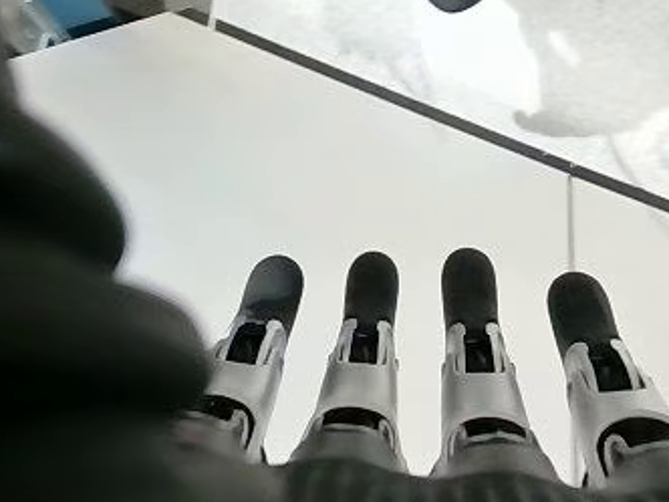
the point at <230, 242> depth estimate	34.7 centimetres
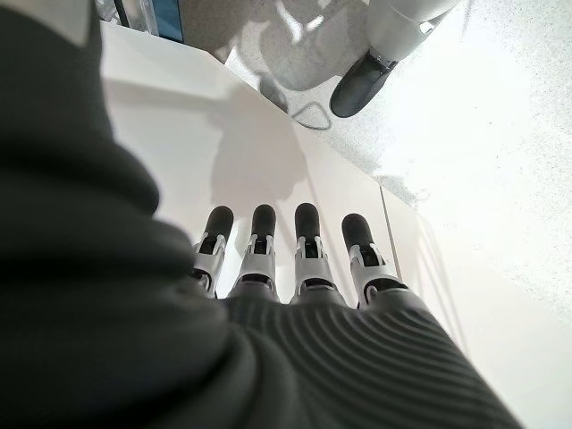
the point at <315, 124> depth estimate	53.2 centimetres
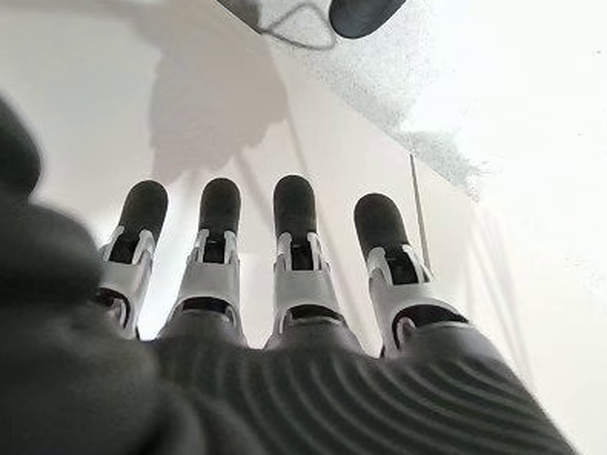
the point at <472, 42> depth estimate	51.9 centimetres
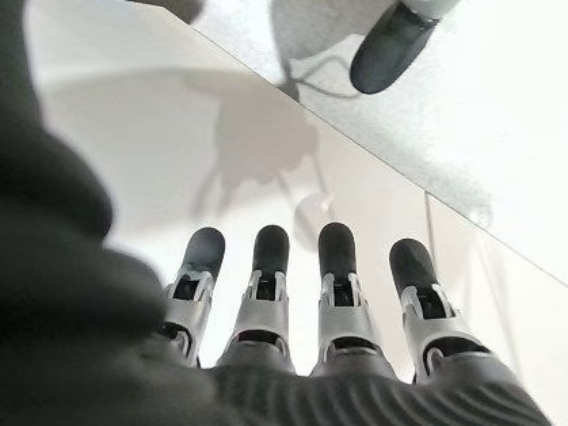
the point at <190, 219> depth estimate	22.4 centimetres
